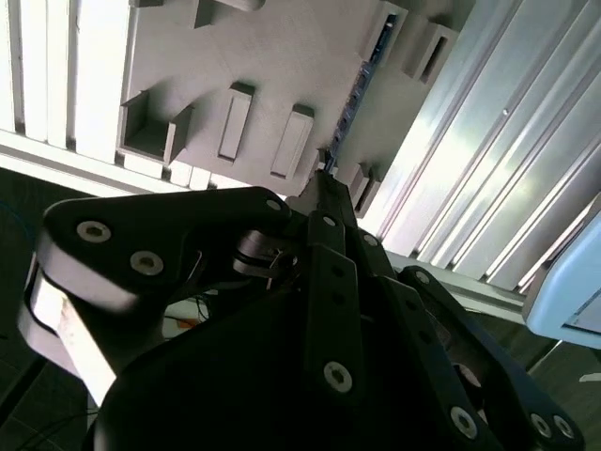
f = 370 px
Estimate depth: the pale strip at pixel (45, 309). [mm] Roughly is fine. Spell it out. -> Eighty millimetres.
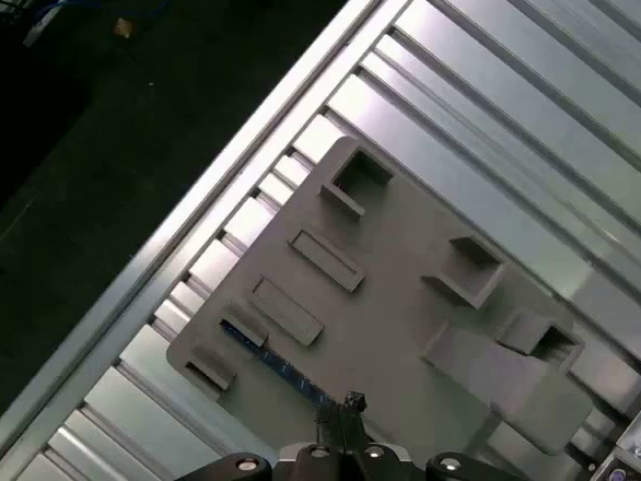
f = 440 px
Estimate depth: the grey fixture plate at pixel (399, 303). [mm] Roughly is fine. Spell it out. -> Three hundred eleven millimetres.
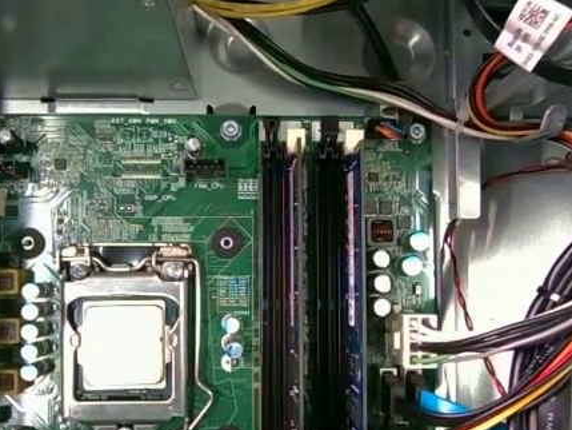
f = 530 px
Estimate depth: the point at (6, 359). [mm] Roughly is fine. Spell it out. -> One hundred ninety millimetres.
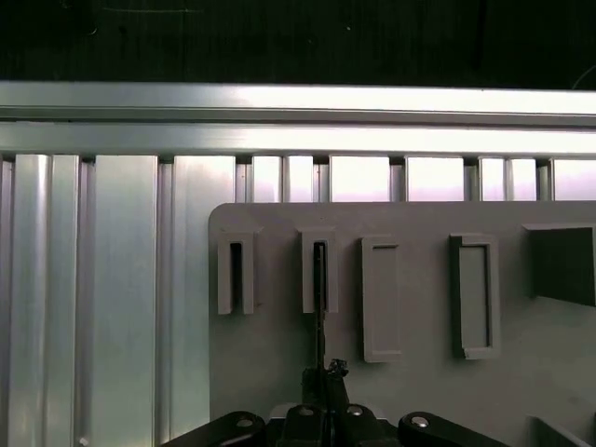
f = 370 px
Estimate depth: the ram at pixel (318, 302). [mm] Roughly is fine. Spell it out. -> One hundred sixty-five millimetres.
